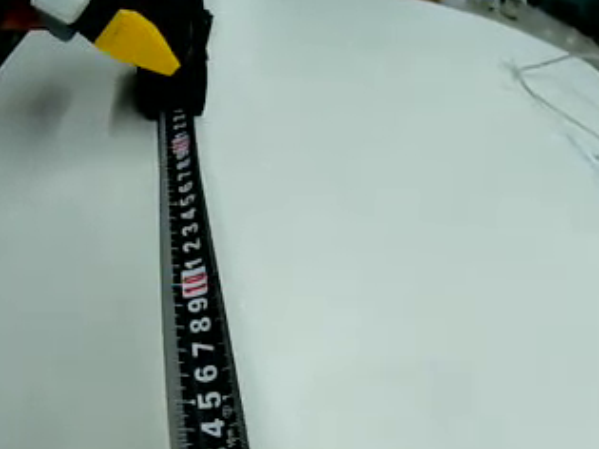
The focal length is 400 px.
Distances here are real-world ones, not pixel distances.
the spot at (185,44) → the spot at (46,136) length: 4.3 inches
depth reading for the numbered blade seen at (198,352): 5.4 inches
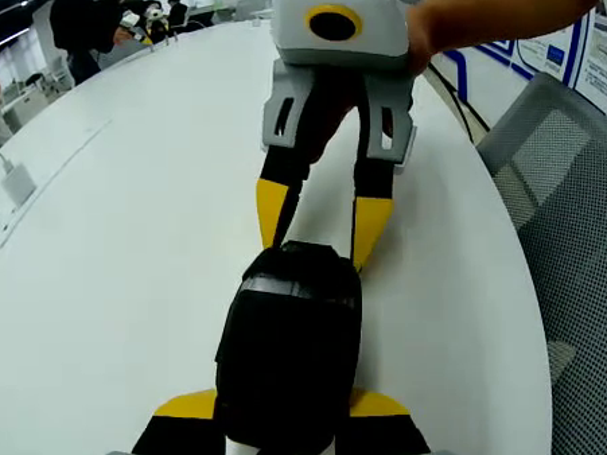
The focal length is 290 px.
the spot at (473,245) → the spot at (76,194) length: 16.4 inches
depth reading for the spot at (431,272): 7.5 inches
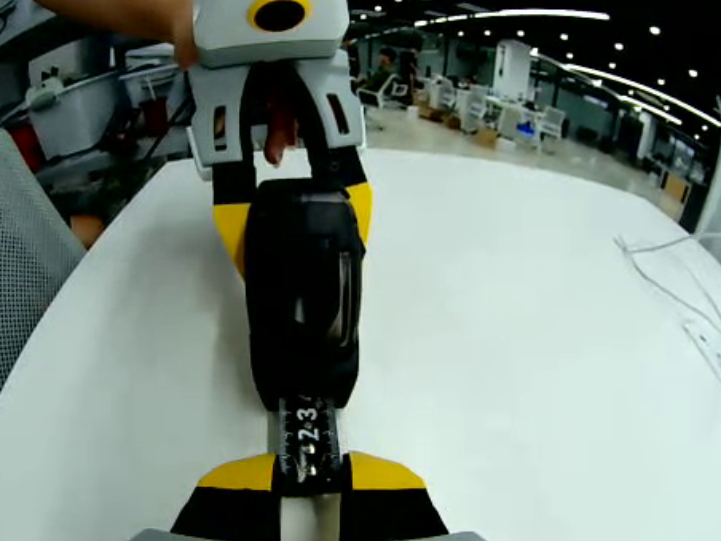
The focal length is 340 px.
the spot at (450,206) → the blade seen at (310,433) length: 11.7 inches
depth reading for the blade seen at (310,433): 4.6 inches
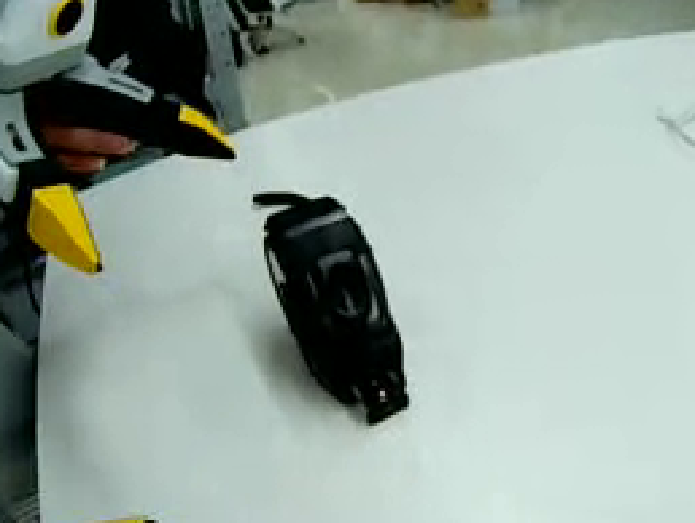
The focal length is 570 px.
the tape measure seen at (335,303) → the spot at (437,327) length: 3.2 inches
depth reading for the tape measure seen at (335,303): 10.4 inches
